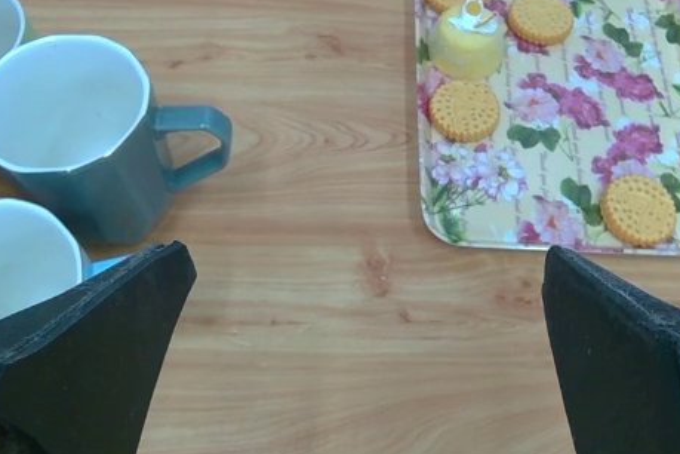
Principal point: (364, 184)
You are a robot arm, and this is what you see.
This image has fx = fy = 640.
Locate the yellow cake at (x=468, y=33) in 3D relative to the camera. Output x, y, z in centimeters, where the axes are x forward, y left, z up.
(44.2, -7.2, 10.4)
